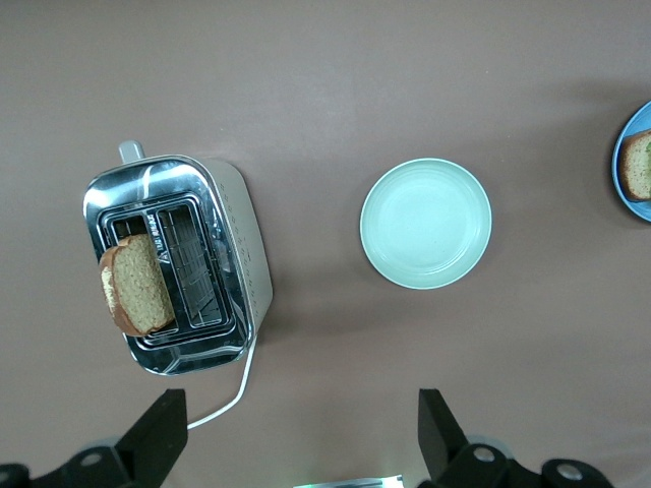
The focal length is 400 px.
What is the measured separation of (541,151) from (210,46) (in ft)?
1.694

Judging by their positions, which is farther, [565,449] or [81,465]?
[565,449]

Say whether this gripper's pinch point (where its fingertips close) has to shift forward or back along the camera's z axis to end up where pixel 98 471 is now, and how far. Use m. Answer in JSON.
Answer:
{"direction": "back", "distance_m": 0.066}

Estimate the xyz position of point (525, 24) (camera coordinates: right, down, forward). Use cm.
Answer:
(28.2, -32.1, 56.1)

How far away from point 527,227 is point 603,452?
43.8cm

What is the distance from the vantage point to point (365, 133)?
58.8 cm

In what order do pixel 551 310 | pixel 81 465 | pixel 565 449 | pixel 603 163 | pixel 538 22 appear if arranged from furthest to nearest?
1. pixel 565 449
2. pixel 551 310
3. pixel 603 163
4. pixel 538 22
5. pixel 81 465

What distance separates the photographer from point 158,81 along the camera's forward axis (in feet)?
1.882

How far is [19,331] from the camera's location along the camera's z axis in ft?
2.118

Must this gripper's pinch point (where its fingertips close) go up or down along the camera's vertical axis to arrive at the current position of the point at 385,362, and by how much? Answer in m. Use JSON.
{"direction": "down", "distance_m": 0.128}

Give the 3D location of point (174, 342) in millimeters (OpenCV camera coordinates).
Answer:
(-178, 108, 453)

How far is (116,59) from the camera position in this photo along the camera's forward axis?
56.7cm

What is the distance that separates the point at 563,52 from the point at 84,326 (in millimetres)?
854

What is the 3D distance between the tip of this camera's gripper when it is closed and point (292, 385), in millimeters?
531

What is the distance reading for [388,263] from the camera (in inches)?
24.19

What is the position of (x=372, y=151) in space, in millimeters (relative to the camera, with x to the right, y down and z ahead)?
(66, -145, 594)

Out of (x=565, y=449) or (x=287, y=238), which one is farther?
(x=565, y=449)

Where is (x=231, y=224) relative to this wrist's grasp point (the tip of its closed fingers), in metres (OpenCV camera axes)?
(-0.100, -0.090, 0.284)

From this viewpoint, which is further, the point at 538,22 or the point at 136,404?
the point at 136,404

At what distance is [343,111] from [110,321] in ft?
1.649

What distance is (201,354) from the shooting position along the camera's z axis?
1.498ft

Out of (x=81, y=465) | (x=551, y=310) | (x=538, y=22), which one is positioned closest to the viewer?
(x=81, y=465)

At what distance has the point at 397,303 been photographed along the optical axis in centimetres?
63.8

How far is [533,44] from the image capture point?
1.856ft

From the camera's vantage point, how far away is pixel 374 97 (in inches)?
22.78

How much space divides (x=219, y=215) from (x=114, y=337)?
36.8cm

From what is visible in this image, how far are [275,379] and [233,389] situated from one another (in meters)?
0.074
